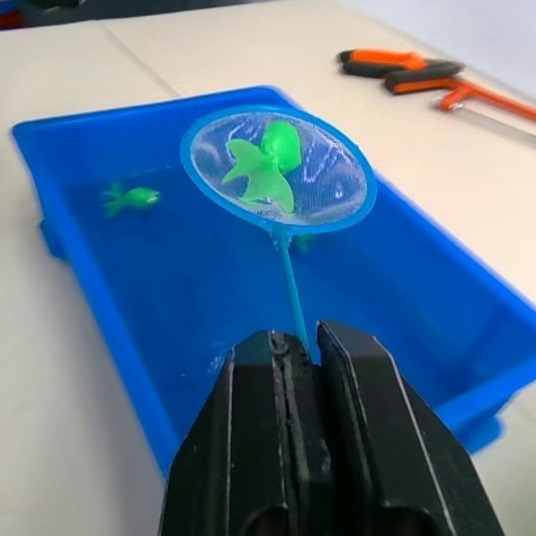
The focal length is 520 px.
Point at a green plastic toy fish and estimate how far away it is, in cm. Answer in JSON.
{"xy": [265, 164], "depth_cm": 19.4}
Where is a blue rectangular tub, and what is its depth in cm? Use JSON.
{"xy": [460, 345], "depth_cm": 29.1}
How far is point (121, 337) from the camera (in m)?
0.226
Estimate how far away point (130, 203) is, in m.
0.363
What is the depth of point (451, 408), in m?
0.213
